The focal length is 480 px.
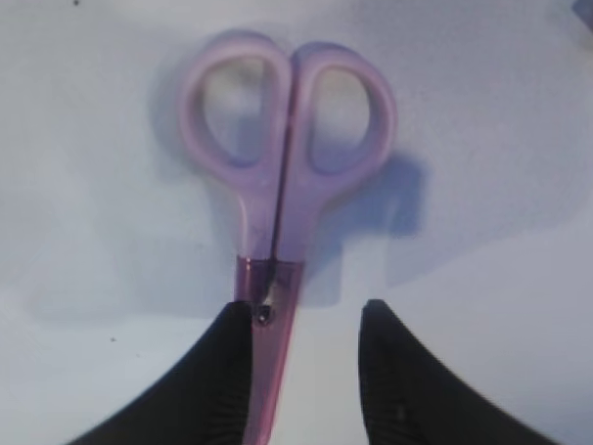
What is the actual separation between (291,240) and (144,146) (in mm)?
44

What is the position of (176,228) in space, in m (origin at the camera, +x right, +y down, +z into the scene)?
(-0.032, 0.002, 0.128)

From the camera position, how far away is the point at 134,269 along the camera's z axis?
0.132 m

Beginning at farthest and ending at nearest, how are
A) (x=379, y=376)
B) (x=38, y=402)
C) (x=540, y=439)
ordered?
1. (x=38, y=402)
2. (x=379, y=376)
3. (x=540, y=439)

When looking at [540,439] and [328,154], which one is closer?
[540,439]

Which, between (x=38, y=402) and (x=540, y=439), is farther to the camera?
(x=38, y=402)

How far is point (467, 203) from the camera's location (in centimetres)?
13.2

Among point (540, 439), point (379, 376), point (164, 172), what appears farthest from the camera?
point (164, 172)

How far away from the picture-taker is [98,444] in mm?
65

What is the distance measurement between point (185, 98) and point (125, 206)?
32 mm

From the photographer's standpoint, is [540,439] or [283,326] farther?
[283,326]

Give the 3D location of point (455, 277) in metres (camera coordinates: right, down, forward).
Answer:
(0.046, 0.016, 0.141)

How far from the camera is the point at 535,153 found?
12.8 centimetres

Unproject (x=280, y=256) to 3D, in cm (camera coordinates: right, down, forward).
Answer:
(-0.4, 0.9, 12.9)

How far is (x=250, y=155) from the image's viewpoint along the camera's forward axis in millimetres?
121

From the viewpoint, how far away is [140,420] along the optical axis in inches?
2.82

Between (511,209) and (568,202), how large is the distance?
0.016 m

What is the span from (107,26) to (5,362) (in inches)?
3.87

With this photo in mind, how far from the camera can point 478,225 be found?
0.444ft

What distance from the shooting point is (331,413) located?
15.8 centimetres

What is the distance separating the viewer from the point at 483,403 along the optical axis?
3.03 inches

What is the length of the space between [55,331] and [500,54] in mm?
139

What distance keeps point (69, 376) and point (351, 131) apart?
10.7 cm
